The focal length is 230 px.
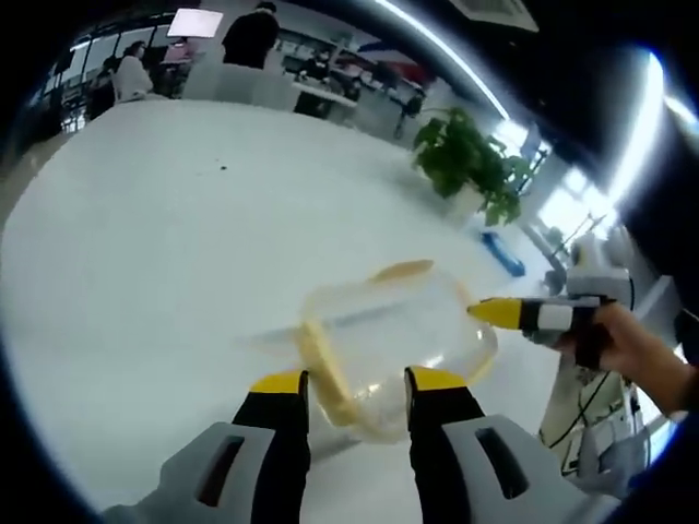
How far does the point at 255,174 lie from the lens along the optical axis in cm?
33.5

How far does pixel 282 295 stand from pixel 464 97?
19.799 feet

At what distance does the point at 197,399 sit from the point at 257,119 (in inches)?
28.76

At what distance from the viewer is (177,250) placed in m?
0.181

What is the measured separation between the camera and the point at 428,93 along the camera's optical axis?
3936mm

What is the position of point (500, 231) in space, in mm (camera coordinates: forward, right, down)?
(871, 636, -138)

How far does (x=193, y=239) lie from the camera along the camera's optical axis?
0.200 metres

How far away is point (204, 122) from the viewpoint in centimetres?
42.0

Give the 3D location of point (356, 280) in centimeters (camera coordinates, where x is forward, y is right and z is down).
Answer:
(26.8, 0.1, 1.9)

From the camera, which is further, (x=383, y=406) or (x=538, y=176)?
(x=538, y=176)

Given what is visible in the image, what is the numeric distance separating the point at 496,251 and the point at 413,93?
4.878 m

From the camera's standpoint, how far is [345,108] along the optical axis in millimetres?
2576

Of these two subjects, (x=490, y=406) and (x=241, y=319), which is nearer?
(x=241, y=319)

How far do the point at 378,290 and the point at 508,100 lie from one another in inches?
206.91

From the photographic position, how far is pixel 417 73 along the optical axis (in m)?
3.543

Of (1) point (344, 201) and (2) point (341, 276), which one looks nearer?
(2) point (341, 276)

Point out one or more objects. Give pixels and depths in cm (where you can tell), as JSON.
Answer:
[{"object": "clear plastic food container", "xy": [395, 338]}, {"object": "white table", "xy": [164, 240], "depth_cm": 17.9}]

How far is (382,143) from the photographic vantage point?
1008mm
